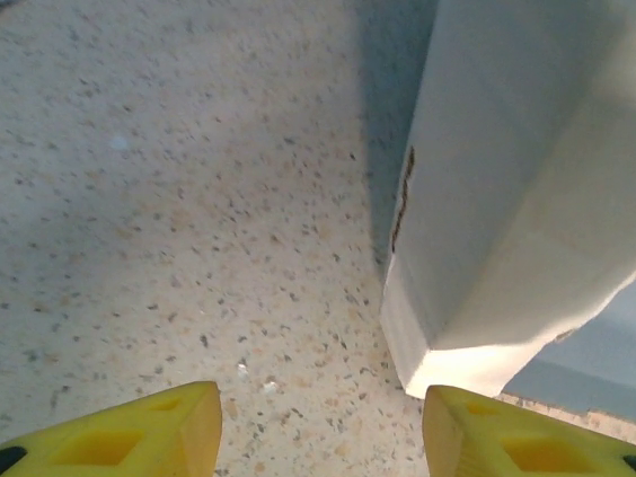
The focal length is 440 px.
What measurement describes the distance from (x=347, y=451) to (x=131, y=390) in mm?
72

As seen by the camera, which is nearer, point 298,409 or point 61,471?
point 61,471

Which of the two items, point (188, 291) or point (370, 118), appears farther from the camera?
point (370, 118)

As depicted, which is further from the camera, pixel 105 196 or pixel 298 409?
pixel 105 196

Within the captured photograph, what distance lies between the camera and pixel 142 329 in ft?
0.487

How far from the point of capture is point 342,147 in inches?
7.98

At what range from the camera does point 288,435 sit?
13.9 centimetres

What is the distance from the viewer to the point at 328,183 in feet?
0.628

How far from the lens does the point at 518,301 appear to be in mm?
81

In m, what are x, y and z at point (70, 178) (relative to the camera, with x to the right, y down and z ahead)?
(-0.098, -0.024, 0.173)

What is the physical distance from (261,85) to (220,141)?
0.041 metres

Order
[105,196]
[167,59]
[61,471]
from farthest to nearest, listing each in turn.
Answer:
[167,59] → [105,196] → [61,471]

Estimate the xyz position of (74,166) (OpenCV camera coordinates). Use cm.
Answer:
(-9.8, -2.9, 17.6)

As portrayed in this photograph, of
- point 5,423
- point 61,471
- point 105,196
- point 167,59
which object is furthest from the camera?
point 167,59

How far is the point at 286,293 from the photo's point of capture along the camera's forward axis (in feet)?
0.535

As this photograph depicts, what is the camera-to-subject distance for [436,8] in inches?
10.67

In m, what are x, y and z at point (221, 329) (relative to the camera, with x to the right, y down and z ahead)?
(-0.034, 0.032, 0.153)

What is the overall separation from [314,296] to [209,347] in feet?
0.138

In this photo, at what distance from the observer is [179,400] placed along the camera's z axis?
0.260ft

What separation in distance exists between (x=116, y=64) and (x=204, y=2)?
0.066 meters

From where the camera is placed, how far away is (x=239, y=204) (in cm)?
17.9

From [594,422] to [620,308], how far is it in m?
0.053

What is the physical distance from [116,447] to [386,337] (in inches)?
3.95
